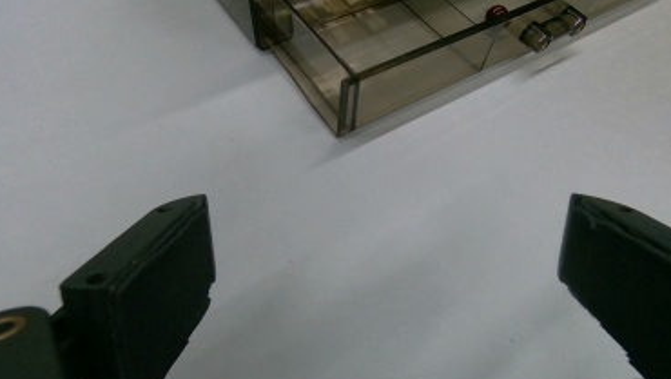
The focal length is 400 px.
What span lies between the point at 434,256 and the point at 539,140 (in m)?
0.074

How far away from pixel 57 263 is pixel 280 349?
0.079 m

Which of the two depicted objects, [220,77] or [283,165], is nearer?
[283,165]

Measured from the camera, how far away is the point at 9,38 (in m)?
0.191

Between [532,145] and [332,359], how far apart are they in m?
0.117

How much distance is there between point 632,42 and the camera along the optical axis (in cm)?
20.3

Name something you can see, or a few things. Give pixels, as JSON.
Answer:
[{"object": "small clear knob handle", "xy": [554, 28]}]

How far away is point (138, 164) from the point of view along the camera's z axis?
0.498ft

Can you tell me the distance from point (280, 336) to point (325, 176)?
0.197 feet

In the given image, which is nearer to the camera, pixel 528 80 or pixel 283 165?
pixel 283 165

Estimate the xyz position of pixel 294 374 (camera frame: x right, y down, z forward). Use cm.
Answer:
(-1.2, 5.3, 11.2)

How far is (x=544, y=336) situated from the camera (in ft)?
0.390

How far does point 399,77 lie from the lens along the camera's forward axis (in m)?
0.150

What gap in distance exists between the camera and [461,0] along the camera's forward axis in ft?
0.709

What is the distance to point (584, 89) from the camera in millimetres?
181

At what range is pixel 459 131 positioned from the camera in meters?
0.165

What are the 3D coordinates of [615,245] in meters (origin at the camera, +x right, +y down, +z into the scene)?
(0.051, 0.010, 0.070)

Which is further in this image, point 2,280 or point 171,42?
point 171,42
